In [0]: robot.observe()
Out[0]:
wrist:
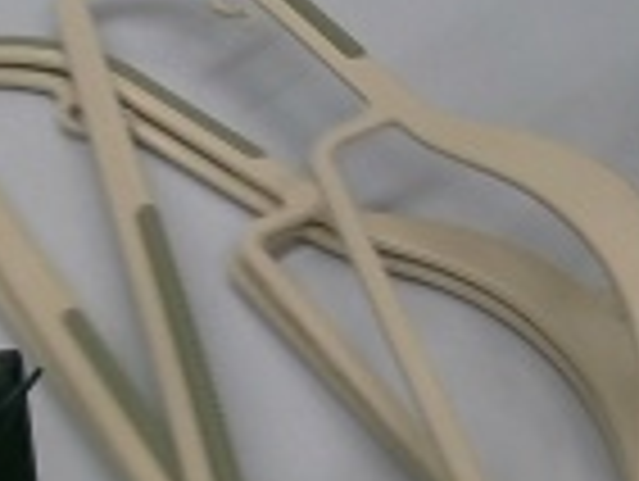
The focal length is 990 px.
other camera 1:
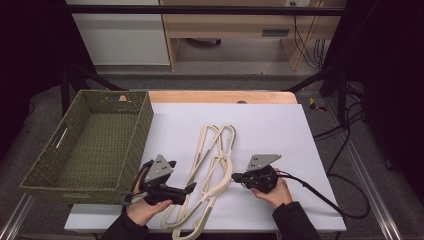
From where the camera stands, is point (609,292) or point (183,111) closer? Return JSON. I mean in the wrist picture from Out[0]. {"value": "point (609,292)"}
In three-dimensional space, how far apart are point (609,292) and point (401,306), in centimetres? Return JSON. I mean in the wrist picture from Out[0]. {"value_cm": 5.8}
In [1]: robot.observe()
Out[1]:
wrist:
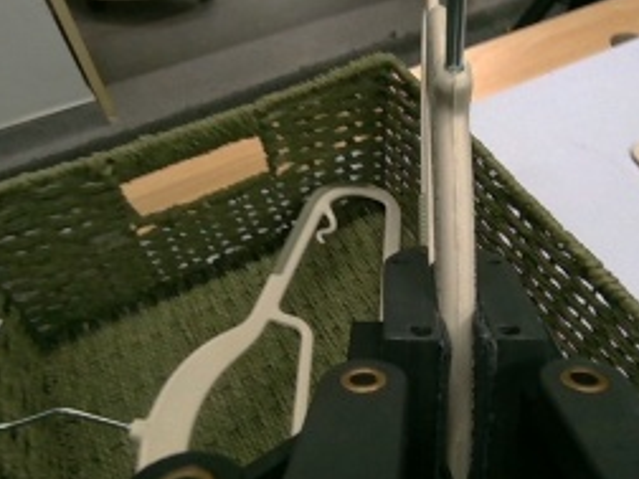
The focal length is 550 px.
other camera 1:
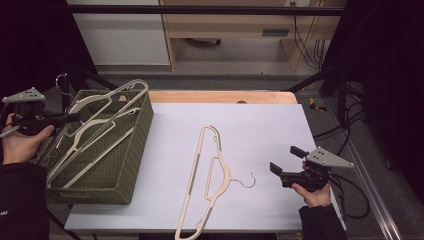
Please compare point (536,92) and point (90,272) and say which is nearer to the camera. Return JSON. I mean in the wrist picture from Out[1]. {"value": "point (90,272)"}
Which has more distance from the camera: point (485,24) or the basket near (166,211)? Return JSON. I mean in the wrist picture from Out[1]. {"value": "point (485,24)"}
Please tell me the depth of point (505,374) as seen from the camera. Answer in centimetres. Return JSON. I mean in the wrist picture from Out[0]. {"value_cm": 25.6}
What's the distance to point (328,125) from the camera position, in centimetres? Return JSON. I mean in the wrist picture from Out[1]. {"value_cm": 34.7}
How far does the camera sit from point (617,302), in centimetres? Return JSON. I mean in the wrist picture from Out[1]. {"value_cm": 22.1}
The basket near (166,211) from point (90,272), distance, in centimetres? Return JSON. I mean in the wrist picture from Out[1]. {"value_cm": 5.8}
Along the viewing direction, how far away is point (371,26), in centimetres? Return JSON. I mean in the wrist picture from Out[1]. {"value_cm": 170.9}
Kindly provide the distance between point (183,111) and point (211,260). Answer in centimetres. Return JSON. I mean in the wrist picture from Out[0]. {"value_cm": 6.1}
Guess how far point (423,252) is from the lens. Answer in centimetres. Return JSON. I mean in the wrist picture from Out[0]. {"value_cm": 27.7}
